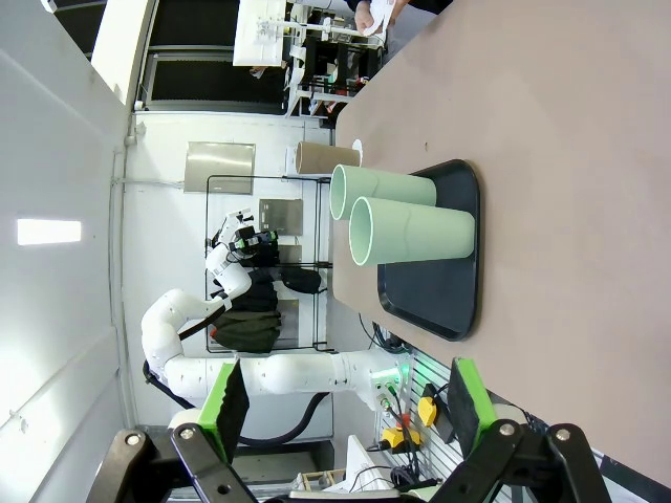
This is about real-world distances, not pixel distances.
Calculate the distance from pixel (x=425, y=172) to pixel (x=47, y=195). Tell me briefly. The distance is about 267 cm.
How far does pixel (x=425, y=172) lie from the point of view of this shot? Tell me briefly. 60 cm.
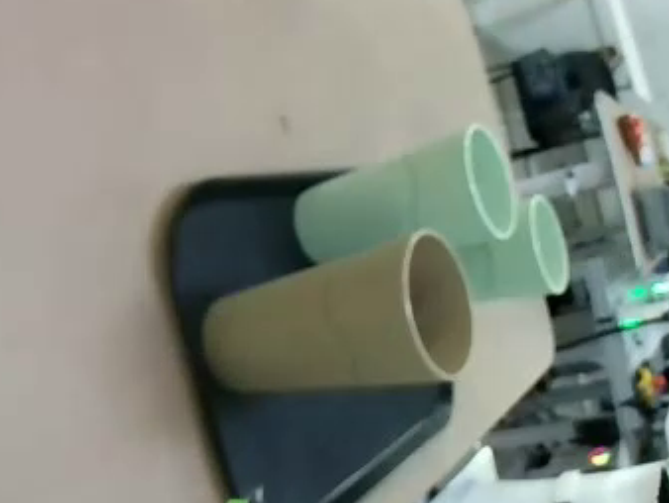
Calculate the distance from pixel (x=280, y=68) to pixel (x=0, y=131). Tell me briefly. The distance is about 29 cm.
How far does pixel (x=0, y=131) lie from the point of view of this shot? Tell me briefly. 37 cm.
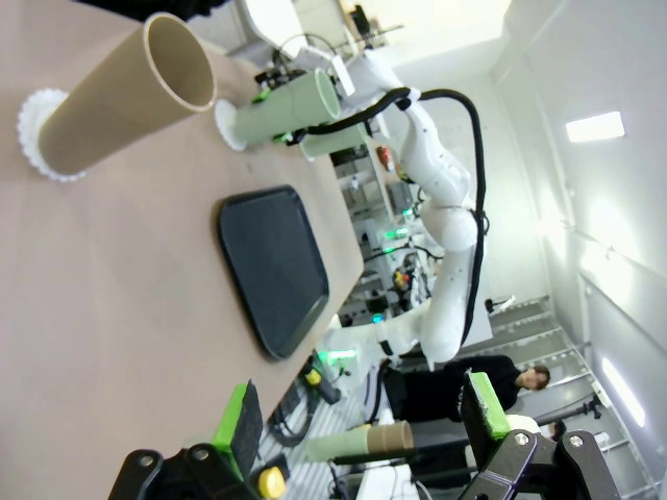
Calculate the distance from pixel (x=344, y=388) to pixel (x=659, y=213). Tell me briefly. The distance is about 277 cm.
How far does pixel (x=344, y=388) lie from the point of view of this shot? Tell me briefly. 107 cm.
